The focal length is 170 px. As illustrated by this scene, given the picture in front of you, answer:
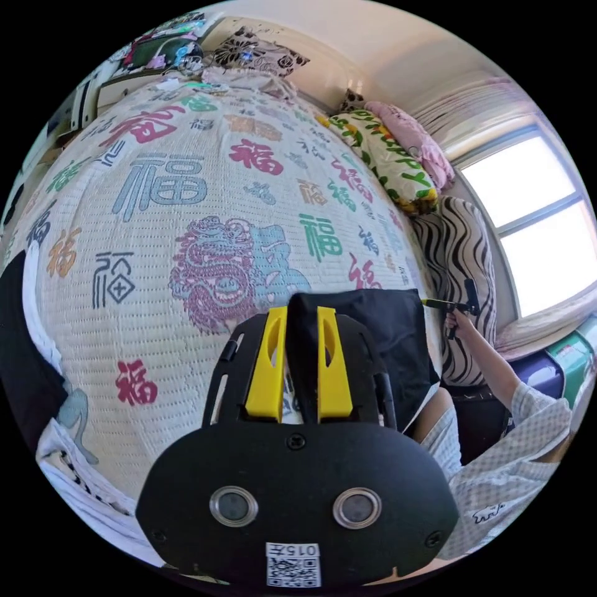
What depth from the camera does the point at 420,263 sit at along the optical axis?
876mm

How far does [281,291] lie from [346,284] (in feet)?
0.55

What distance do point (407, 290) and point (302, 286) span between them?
46.2 cm

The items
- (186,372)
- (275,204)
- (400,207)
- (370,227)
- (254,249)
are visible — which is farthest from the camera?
(400,207)

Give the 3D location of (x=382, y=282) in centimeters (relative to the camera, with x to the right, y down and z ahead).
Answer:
(23.3, -6.5, 46.8)

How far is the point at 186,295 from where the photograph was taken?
0.19 m

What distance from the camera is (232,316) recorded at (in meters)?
0.22

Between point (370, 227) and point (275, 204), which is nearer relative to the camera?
point (275, 204)

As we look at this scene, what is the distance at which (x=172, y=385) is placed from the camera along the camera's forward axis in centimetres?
15.8

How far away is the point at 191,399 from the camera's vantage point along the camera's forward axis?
0.17 m

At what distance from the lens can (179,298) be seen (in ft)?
0.61

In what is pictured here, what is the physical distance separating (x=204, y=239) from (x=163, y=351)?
0.524ft

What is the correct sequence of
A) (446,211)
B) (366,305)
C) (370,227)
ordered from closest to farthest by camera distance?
(366,305) → (370,227) → (446,211)

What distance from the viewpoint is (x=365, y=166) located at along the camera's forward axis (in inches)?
33.64

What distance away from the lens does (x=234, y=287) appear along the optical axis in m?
0.23

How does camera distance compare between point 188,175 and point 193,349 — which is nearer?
point 193,349

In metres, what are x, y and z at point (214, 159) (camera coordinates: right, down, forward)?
(-0.180, -0.299, 0.257)

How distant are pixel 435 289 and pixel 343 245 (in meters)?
0.99

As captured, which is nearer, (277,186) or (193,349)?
(193,349)

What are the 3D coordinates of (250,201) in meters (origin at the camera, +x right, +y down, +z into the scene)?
(-0.095, -0.192, 0.284)

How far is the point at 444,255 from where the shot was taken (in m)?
0.84

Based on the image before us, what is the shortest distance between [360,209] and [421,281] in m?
0.52

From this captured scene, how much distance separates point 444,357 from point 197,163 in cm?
124.0
